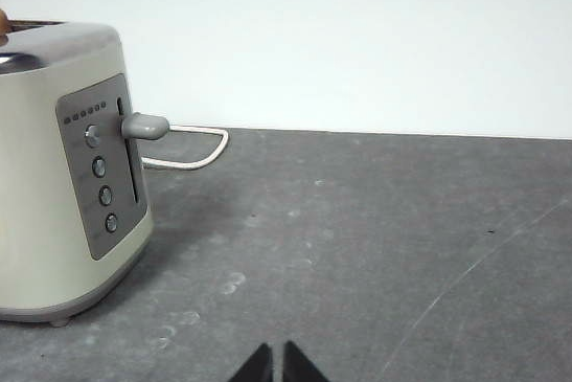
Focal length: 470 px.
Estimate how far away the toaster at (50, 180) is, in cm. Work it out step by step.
Real span ≈ 19.8 cm
Opposite edges: (50, 22), (50, 321)
Span in the image = 321 − 22 = 299 px
Depth = focal length × real span / span in the image = 470 × 19.8 / 299 = 31.1 cm
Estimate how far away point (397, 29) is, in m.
0.623
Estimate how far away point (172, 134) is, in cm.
70.9
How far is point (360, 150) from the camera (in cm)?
63.9
